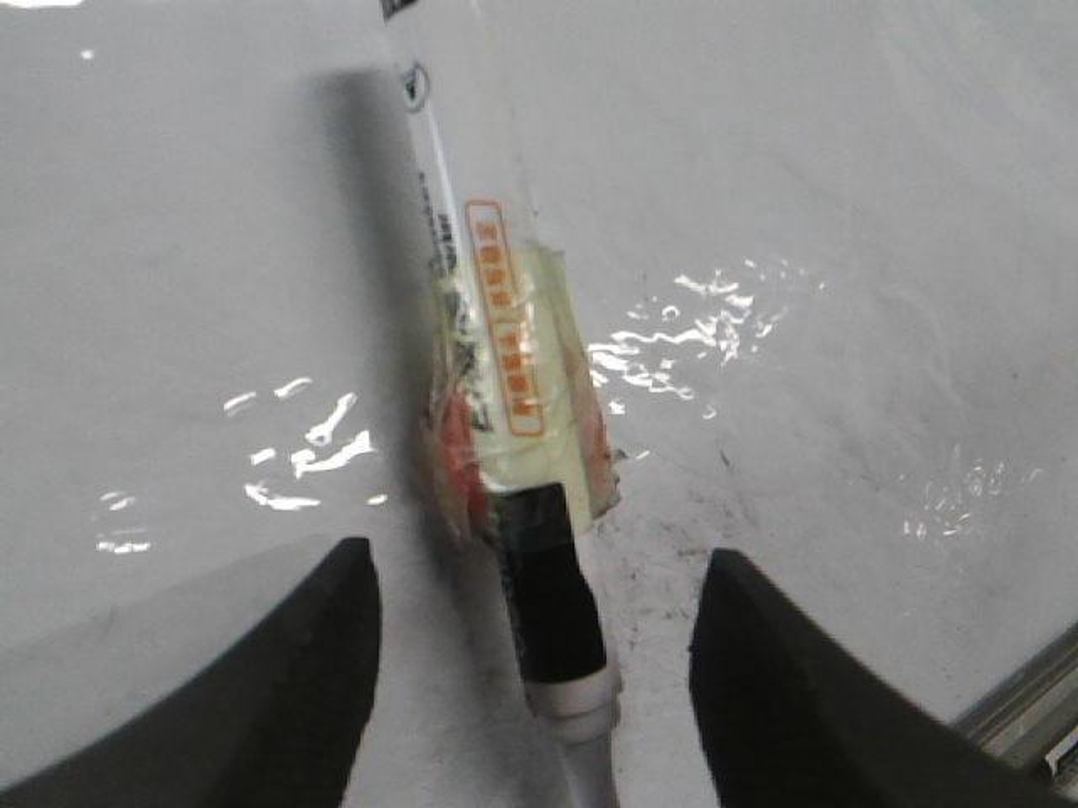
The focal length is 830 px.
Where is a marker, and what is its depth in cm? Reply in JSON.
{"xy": [526, 480], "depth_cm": 10.9}
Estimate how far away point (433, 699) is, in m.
0.134
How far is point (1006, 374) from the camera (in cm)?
21.8
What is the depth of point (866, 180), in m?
0.195
